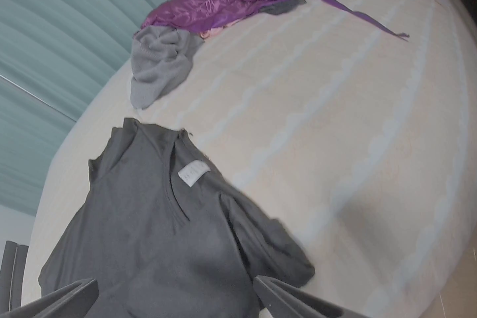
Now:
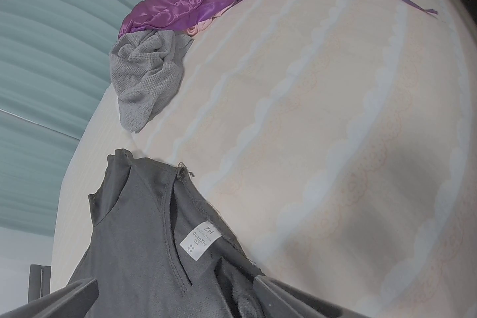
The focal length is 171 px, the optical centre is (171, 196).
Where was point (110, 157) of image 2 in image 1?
[114, 129]
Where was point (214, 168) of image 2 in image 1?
[208, 130]
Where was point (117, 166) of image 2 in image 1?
[124, 132]
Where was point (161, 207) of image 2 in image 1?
[162, 156]
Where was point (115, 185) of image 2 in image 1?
[118, 148]
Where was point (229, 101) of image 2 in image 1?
[226, 88]
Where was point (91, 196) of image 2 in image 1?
[90, 161]
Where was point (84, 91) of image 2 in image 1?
[89, 74]
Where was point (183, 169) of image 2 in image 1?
[184, 131]
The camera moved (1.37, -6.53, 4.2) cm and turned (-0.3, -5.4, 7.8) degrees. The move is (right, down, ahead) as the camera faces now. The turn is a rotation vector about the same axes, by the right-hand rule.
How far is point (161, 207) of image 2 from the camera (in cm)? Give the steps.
Same point in image 1: (162, 156)
Lens distortion: small
With the camera's turn undone = (162, 156) rotated by (0.3, 5.4, -7.8) degrees = (173, 156)
Parallax in y = 156 − 207 = -51 px
Pixels from centre = 156 − 196 = -40 px
Depth = (focal length × move down − pixels from centre × move ahead) / parallax = (171 × (-6.53) − (-40) × 4.2) / (-51) = (-1116.63 − (-168)) / (-51) = -948.63 / (-51) = 18.6 cm
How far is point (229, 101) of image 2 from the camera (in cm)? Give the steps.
Same point in image 1: (226, 88)
Lens distortion: too large to triangulate
Estimated depth ≈ 16.9 cm
